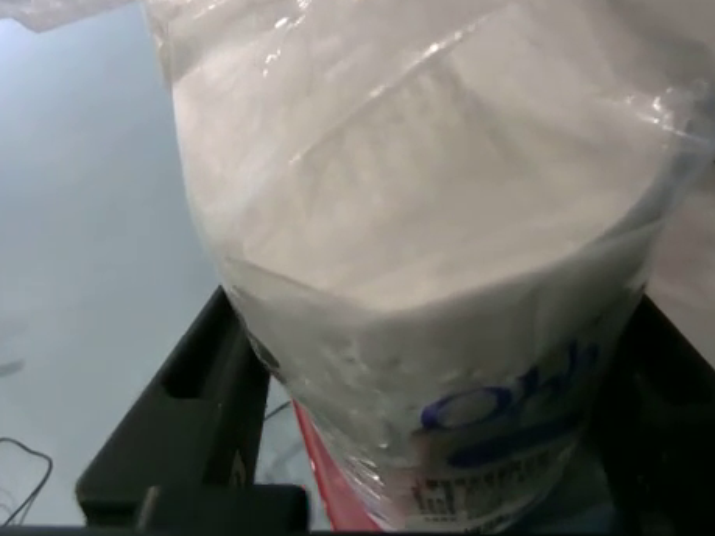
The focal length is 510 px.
Operator: What distance separates the point at (192,257) from the camera (metres)? A rough figure will do. Answer in a sentence.
Robot: The depth is 1.4 meters.
Operator: Can you tell if the point at (137,331) is more than 2.8 meters away from the camera?
Robot: No
Operator: Tell me the distance between the camera and the point at (130,187). (in metres) A rough figure will do. Tell me briefly.
Robot: Approximately 1.6 meters.
Operator: How much greater is the camera distance to the point at (7,215) than to the point at (61,363) (metres)? A rough figure will do. Answer in a sentence.
Robot: Depth difference is 0.3 meters.
Operator: Between the point at (183,267) and the point at (27,119), which is at greater depth? Answer in a sentence.
Robot: I think the point at (27,119).
Operator: distance the point at (61,363) and the point at (130,187)
(in metres) A rough figure will do. Tell me briefly.
Robot: 0.6 meters or so.
